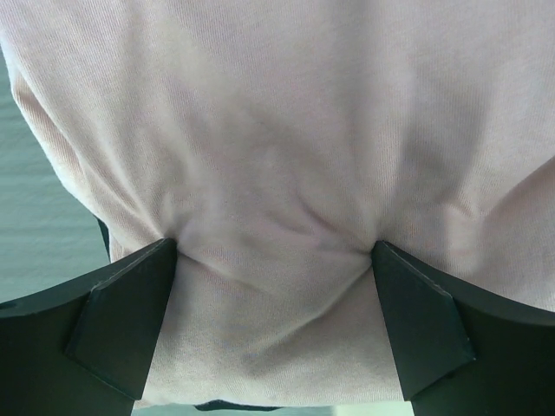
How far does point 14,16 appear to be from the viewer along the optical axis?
131mm

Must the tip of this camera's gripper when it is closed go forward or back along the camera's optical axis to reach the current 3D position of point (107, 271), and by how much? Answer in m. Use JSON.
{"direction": "back", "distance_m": 0.047}

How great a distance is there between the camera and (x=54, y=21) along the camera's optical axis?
0.13m

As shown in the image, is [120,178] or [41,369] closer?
[41,369]

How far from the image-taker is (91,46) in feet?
0.44

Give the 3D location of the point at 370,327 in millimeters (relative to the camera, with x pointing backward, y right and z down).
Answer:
(-143, 39, 51)

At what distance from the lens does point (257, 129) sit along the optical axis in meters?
0.14

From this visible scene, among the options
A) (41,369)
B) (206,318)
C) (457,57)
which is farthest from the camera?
(206,318)

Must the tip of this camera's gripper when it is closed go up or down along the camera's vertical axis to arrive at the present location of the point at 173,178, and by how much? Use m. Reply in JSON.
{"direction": "up", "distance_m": 0.030}

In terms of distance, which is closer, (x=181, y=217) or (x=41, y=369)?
(x=41, y=369)

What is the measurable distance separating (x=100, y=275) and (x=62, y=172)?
0.07 metres

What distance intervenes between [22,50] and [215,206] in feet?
0.32

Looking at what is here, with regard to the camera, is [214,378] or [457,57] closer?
[457,57]

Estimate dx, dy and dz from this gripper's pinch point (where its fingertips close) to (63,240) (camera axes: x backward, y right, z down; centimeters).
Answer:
(-6.1, -13.2, 0.3)

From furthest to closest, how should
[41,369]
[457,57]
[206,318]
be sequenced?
[206,318] > [457,57] > [41,369]

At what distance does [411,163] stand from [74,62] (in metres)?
0.14

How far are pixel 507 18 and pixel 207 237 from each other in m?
0.14

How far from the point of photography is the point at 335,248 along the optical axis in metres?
0.14

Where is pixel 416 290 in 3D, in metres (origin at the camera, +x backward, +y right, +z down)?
(-0.103, 0.042, 0.025)

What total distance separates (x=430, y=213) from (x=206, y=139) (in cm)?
9.5

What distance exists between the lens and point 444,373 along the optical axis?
85mm

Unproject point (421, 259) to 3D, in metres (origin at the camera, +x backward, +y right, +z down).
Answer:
(-0.140, 0.059, 0.021)

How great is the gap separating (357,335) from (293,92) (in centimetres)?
10.4

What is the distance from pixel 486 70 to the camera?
126 millimetres

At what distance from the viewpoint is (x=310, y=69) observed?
0.13 meters

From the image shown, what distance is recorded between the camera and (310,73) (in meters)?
0.13

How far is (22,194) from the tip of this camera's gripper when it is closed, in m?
0.17
